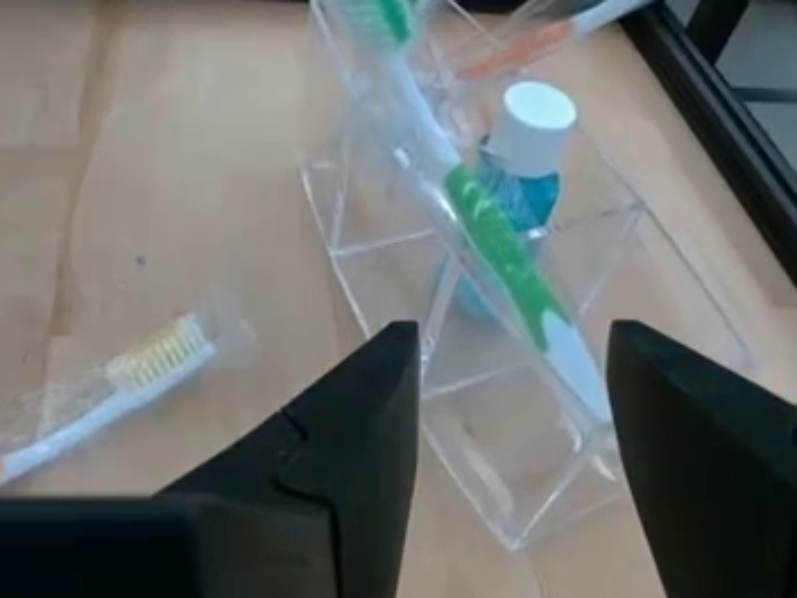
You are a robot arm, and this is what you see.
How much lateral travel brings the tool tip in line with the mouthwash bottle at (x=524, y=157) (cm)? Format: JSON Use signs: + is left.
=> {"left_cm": -1.3}
